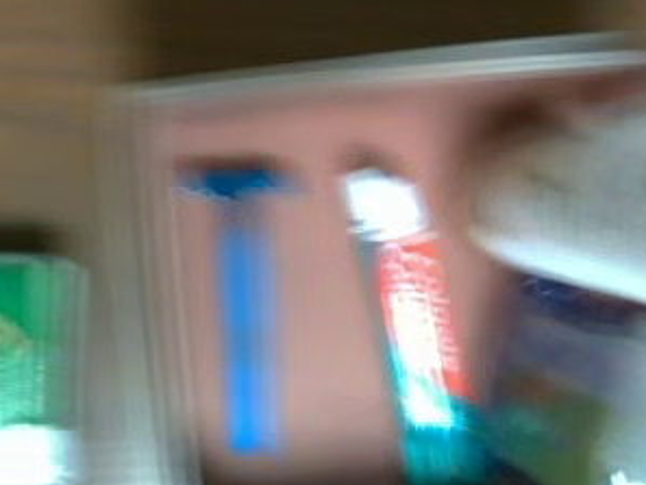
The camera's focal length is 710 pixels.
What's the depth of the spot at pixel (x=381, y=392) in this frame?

11.9 inches

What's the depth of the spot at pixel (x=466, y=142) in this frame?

12.1 inches

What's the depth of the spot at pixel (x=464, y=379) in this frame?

12.2 inches

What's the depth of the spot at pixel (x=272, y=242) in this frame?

11.4 inches

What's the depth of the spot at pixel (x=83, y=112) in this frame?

10.7 inches

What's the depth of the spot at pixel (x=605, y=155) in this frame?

8.2 inches

